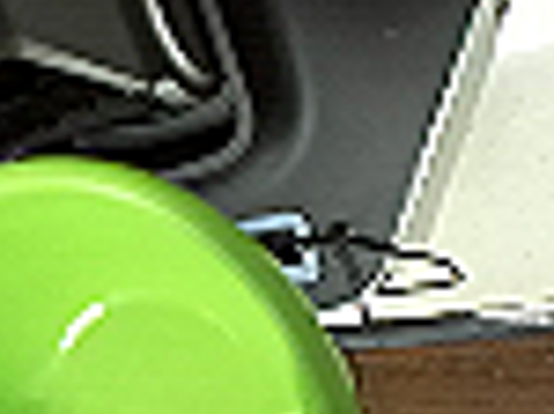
Determine whether the green bowl @ x=77, y=358 is positioned at a distance of less than 32 cm from the camera.
=> Yes.
Depth of pixel x=121, y=55 from the viewer?
=> Roughly 35.2 cm.
Give an estimate of the distance between the green bowl @ x=77, y=358 and pixel x=254, y=225.
=> Roughly 27.3 cm.
From this vantage point, how far off is pixel x=62, y=18?
=> Roughly 32.2 cm.
Work out how far pixel x=173, y=343 is from the camera's viewpoint.
=> Roughly 18.9 cm.
So how far is pixel x=121, y=55 from pixel x=446, y=328?
=> Roughly 60.7 cm.
Let me know the depth of pixel x=254, y=225.
=> Roughly 46.3 cm.
For this image, determine the depth of pixel x=446, y=328.
=> Roughly 83.6 cm.
